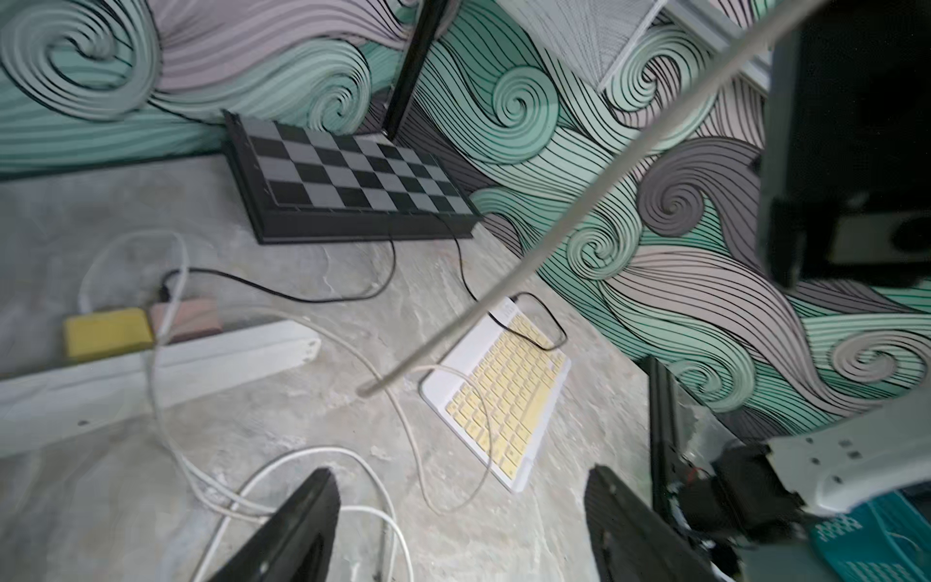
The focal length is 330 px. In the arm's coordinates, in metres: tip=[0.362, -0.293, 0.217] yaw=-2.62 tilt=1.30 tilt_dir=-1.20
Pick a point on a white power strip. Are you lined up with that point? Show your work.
White power strip: at (218, 363)
Going straight down, the gripper lands at: (315, 580)
Error right in the image ~ -0.110 m
Error up in the image ~ 0.109 m
Image right, in the arm's axes = (cos(yaw), sin(yaw)) = (cos(-2.62), sin(-2.62)) = (-0.867, -0.498)
Image up, in the arm's axes = (-sin(yaw), cos(yaw)) = (0.498, -0.867)
Move = error right * image right + error up * image up = -0.110 * (-0.867, -0.498) + 0.109 * (0.498, -0.867) = (0.150, -0.040) m
New position = tip + move = (0.362, -0.293) + (0.150, -0.040) = (0.512, -0.333) m
Length of the move = sqrt(0.150**2 + (-0.040)**2) = 0.155 m
Lined up (within 0.02 m)? 0.155 >= 0.02, so no
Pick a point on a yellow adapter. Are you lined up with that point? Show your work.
Yellow adapter: at (108, 332)
Going straight down, the gripper lands at: (315, 580)
Error right in the image ~ -0.181 m
Error up in the image ~ 0.113 m
Image right, in the arm's axes = (cos(yaw), sin(yaw)) = (cos(-2.62), sin(-2.62)) = (-0.867, -0.498)
Image up, in the arm's axes = (-sin(yaw), cos(yaw)) = (0.498, -0.867)
Move = error right * image right + error up * image up = -0.181 * (-0.867, -0.498) + 0.113 * (0.498, -0.867) = (0.213, -0.008) m
New position = tip + move = (0.362, -0.293) + (0.213, -0.008) = (0.575, -0.301) m
Length of the move = sqrt(0.213**2 + (-0.008)**2) = 0.213 m
Lined up (within 0.02 m)? 0.213 >= 0.02, so no
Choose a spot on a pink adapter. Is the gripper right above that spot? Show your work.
Pink adapter: at (192, 314)
Going straight down, the gripper lands at: (315, 580)
Error right in the image ~ -0.146 m
Error up in the image ~ 0.145 m
Image right, in the arm's axes = (cos(yaw), sin(yaw)) = (cos(-2.62), sin(-2.62)) = (-0.867, -0.498)
Image up, in the arm's axes = (-sin(yaw), cos(yaw)) = (0.498, -0.867)
Move = error right * image right + error up * image up = -0.146 * (-0.867, -0.498) + 0.145 * (0.498, -0.867) = (0.199, -0.053) m
New position = tip + move = (0.362, -0.293) + (0.199, -0.053) = (0.561, -0.346) m
Length of the move = sqrt(0.199**2 + (-0.053)**2) = 0.206 m
Lined up (within 0.02 m)? 0.206 >= 0.02, so no
